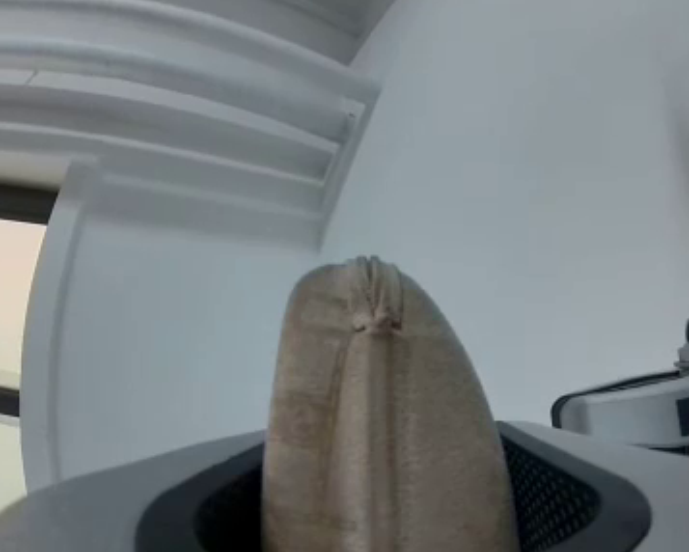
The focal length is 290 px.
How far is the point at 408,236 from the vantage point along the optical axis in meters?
0.683

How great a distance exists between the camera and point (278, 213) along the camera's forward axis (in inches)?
48.51

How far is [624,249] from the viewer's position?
0.817 feet

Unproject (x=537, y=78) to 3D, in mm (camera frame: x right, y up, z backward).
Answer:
(321, 356, -383)

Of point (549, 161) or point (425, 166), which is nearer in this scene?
point (549, 161)

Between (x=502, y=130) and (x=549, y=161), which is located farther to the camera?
(x=502, y=130)

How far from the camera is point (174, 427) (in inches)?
33.82

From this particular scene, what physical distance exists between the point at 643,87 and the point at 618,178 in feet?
0.465

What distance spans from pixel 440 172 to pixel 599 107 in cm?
34.8

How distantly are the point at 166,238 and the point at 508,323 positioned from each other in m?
1.118

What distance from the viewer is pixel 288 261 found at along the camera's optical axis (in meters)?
1.192

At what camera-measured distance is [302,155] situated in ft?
4.243

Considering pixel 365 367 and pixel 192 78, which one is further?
pixel 192 78

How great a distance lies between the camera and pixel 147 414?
838 millimetres

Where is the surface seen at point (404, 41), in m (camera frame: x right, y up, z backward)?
(0.179, 0.839, -0.865)

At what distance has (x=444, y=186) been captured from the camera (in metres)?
0.583

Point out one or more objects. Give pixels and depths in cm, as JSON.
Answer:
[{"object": "tan case", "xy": [385, 512], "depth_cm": 5.7}]

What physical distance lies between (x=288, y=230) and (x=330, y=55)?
1.198 m
